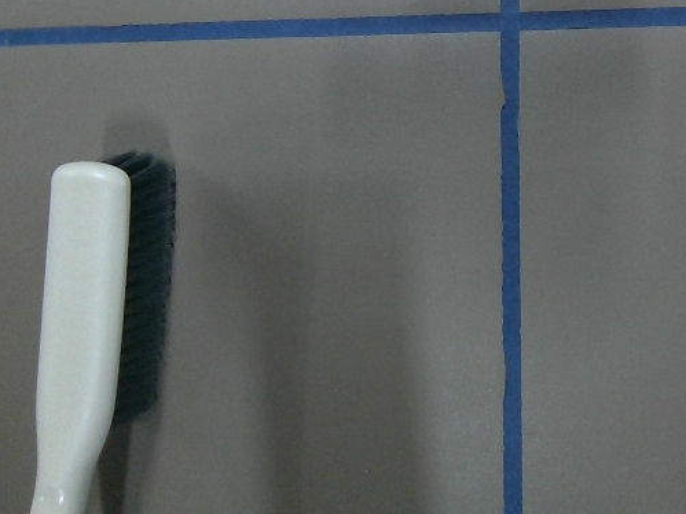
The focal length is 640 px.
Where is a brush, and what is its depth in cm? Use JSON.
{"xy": [112, 208], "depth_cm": 30.9}
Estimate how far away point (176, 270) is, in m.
0.362
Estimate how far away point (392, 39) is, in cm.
35.1
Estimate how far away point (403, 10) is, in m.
0.350
